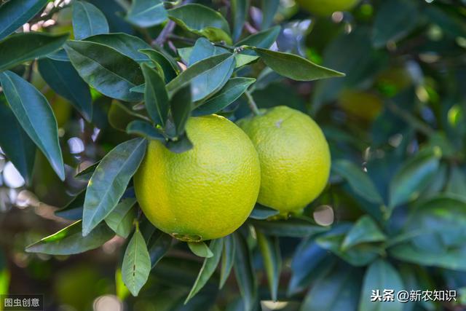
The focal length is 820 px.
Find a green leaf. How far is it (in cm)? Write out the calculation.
Location: (111, 181)
Edges: (82, 234), (137, 138)
Apparent size = √((137 − 82)² + (234 − 138)²) = 111 px
Physical size ≈ 6.5 cm
Distance = focal length × physical size / apparent size = 820 × 6.5 / 111 = 48.0 cm
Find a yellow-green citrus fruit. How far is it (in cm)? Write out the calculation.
Location: (201, 182)
Edges: (150, 220), (250, 143)
Apparent size = √((250 − 150)² + (220 − 143)²) = 126 px
Physical size ≈ 7.5 cm
Distance = focal length × physical size / apparent size = 820 × 7.5 / 126 = 48.8 cm
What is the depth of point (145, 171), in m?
0.498
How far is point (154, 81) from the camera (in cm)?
46.0
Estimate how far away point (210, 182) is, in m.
0.480
